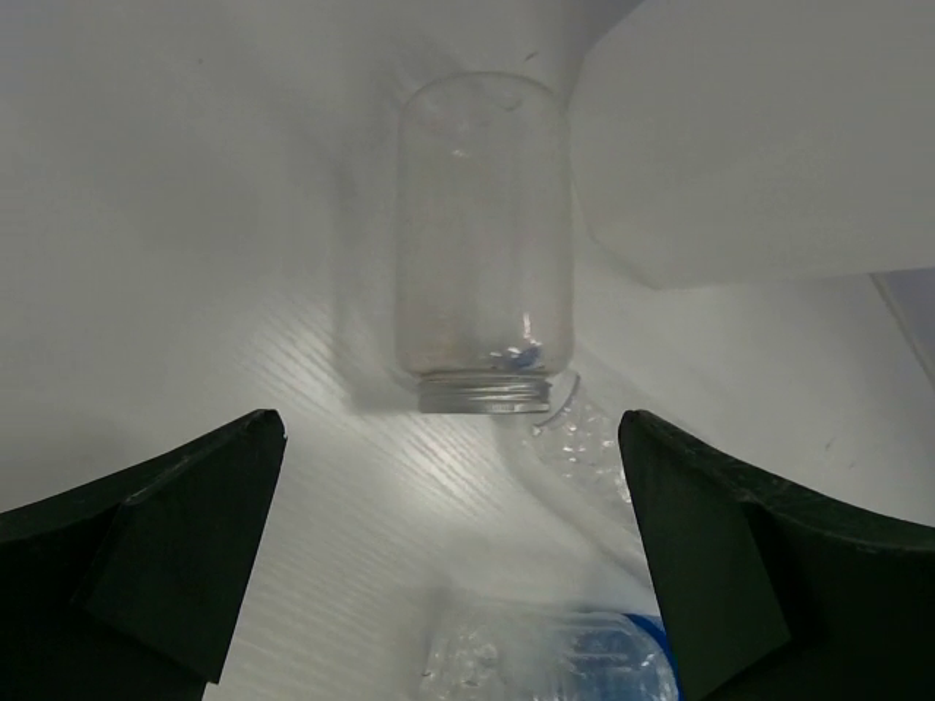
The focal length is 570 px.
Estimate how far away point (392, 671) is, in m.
0.237
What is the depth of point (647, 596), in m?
0.328
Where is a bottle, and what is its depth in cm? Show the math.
Position in the image: (485, 332)
Opposite edges: (484, 73), (484, 412)
Apparent span = 412 - 73 = 339 px
Real span ≈ 13.6 cm
Distance = focal length × real span / apparent span = 570 × 13.6 / 339 = 22.9 cm
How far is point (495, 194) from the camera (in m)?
0.218
